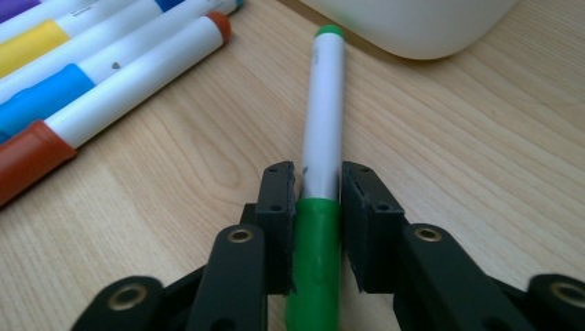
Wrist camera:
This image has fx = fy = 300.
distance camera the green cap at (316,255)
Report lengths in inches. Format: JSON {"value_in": 3.1}
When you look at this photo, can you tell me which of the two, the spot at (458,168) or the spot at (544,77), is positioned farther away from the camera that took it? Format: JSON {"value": "spot at (544,77)"}
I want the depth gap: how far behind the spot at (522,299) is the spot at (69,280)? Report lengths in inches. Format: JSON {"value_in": 1.7}
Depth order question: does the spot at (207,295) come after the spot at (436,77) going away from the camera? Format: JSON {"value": false}
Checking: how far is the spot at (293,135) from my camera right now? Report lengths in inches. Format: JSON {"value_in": 5.0}
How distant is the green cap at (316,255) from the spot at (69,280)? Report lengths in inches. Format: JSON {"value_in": 3.4}
